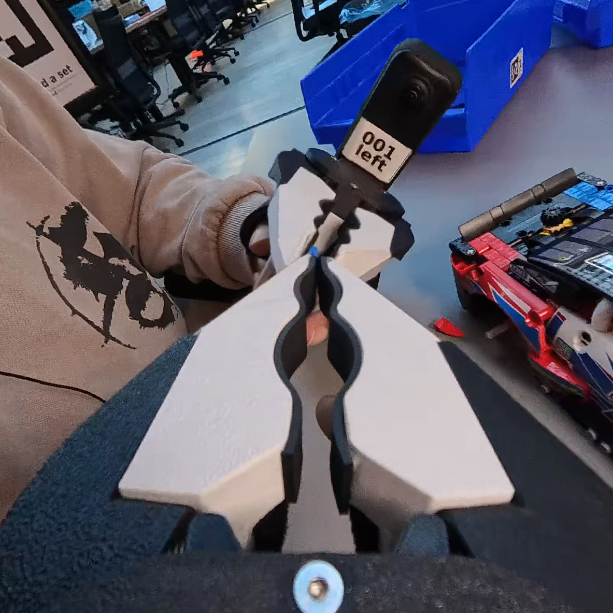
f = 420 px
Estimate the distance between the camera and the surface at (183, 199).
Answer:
38.7 cm
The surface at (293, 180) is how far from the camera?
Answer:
21.0 cm
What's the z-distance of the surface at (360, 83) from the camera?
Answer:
56.1 cm
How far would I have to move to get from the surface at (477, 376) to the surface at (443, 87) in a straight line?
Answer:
20.7 cm
